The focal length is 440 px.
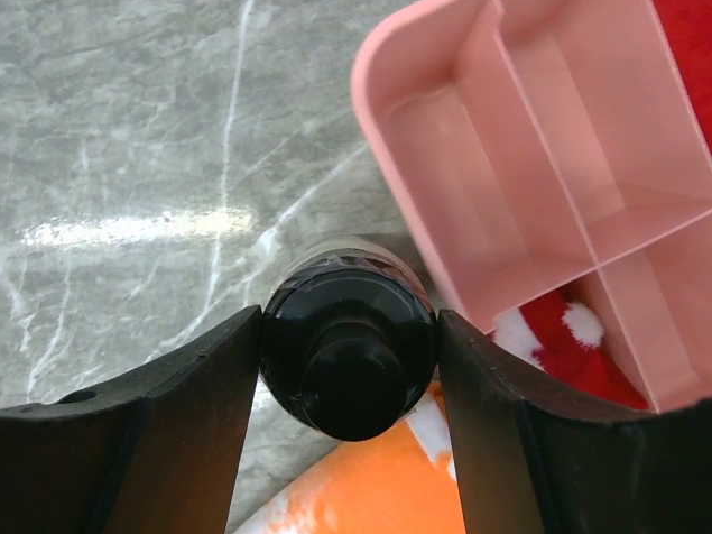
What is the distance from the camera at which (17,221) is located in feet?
0.781

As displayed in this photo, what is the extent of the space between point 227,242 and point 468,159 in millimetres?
138

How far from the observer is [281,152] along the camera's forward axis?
23.6cm

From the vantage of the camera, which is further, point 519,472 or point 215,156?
point 215,156

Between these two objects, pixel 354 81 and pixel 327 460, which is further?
pixel 327 460

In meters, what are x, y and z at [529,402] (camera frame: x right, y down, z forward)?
(0.028, 0.022, 0.070)

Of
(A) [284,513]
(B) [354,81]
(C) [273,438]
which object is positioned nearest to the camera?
(B) [354,81]

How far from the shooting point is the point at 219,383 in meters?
0.106

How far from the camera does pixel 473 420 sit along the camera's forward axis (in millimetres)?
96

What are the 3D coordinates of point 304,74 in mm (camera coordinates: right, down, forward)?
(-27, -102, 232)

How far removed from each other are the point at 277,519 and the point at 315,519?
0.87 inches

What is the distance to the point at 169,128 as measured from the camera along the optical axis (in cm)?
23.4

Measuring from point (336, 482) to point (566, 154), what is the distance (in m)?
0.207

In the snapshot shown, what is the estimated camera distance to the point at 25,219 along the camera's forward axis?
238mm

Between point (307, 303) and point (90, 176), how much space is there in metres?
0.179

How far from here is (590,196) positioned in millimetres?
234

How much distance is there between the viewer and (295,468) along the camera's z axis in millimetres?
254

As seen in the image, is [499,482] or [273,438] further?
[273,438]

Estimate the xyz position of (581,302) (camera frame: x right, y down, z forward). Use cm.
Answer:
(10.0, 1.6, 19.3)

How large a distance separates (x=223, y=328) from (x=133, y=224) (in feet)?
0.493

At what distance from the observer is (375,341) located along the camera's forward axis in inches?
4.29

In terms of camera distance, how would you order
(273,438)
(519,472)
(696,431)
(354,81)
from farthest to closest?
(273,438) > (354,81) > (519,472) > (696,431)

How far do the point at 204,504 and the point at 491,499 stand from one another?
0.202ft
